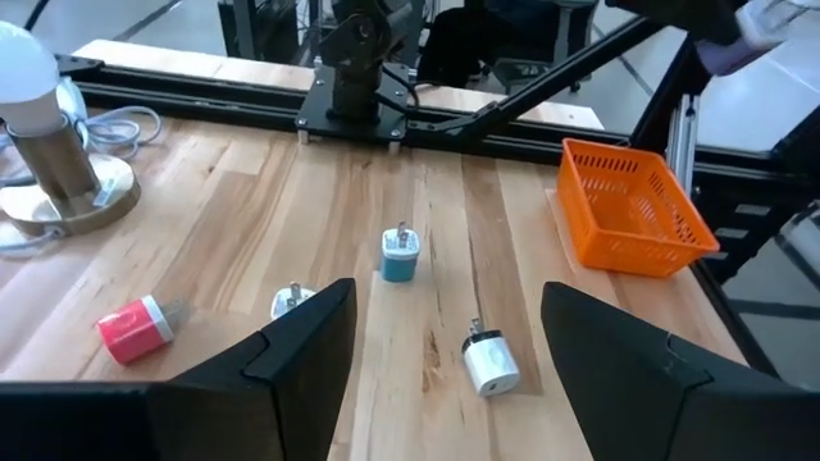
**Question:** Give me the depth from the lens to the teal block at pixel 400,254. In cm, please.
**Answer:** 33.5 centimeters.

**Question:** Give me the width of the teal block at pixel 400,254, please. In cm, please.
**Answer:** 3.0 centimeters.

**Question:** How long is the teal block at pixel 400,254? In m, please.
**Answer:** 0.051 meters.

